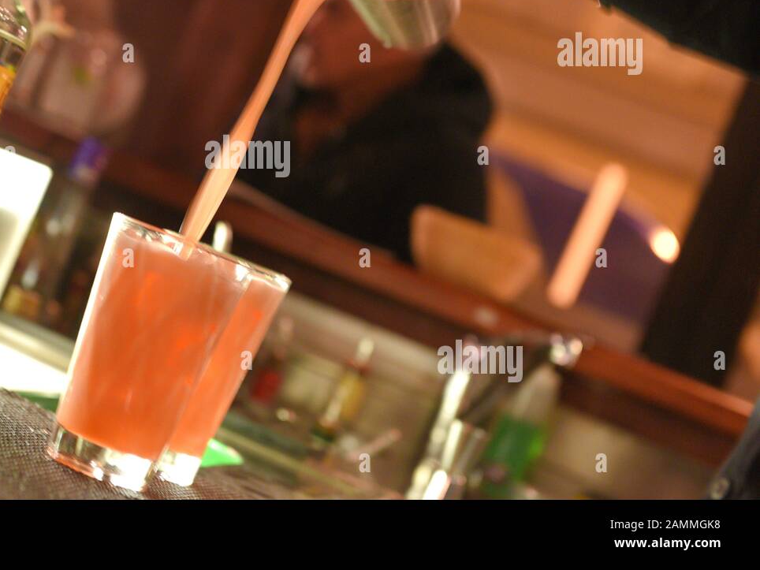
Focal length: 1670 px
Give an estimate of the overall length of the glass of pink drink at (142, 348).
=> 4.6 in
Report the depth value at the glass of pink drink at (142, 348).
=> 30.0 in
